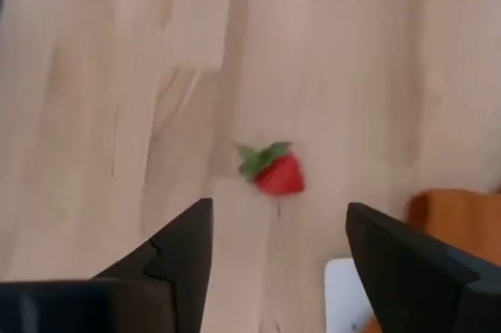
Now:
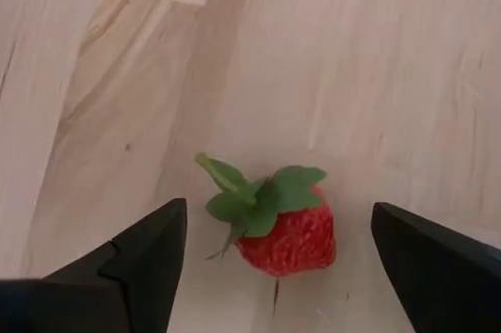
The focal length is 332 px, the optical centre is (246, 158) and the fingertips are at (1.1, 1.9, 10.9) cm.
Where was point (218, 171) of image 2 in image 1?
[243, 148]
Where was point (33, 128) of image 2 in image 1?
[136, 141]
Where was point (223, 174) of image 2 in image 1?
[243, 152]
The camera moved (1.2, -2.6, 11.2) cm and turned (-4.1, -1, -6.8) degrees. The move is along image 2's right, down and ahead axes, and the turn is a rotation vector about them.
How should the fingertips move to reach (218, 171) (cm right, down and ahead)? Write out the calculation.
In image 1: (243, 148)
Lens distortion: small
Corrected for the turn = (243, 148) rotated by (4.1, 1, 6.8) degrees = (251, 124)
Disparity in y = 124 - 171 = -47 px
Pixels from centre = 124 - 158 = -34 px
Depth = (focal length * move down - pixels from centre * move ahead) / disparity = (332 * (-2.6) - (-34) * 11.2) / (-47) = (-863.2 - (-380.8)) / (-47) = -482.4 / (-47) = 10.3 cm
Right of the camera = (x - centre x) * depth / focal length = (218 - 246) * 10.3 / 332 = -0.9 cm
Down from the camera = (y - centre y) * depth / focal length = (171 - 158) * 10.3 / 332 = 0.4 cm
Offset = (right, down, depth) - fingertips = (-0.9, 0.4, 10.3) - (1.1, 1.9, 10.9) = (-2.0, -1.5, -0.6) cm
Would closing now pinch that exact spot? maybe
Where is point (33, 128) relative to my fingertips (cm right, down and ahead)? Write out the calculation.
In image 1: (136, 141)
Lens distortion: small
Corrected for the turn = (136, 141) rotated by (4.1, 1, 6.8) degrees = (146, 105)
Disparity in x = 146 - 33 = 113 px
Pixels from centre = 146 - 246 = -100 px
Depth = (focal length * move right - pixels from centre * move ahead) / disparity = (332 * 1.2 - (-100) * 11.2) / 113 = (398.4 - (-1120)) / 113 = 1518.4 / 113 = 13.4 cm
Right of the camera = (x - centre x) * depth / focal length = (33 - 246) * 13.4 / 332 = -8.6 cm
Down from the camera = (y - centre y) * depth / focal length = (128 - 158) * 13.4 / 332 = -1.2 cm
Offset = (right, down, depth) - fingertips = (-8.6, -1.2, 13.4) - (1.1, 1.9, 10.9) = (-9.7, -3.1, 2.5) cm
Would closing now pinch that exact spot? no
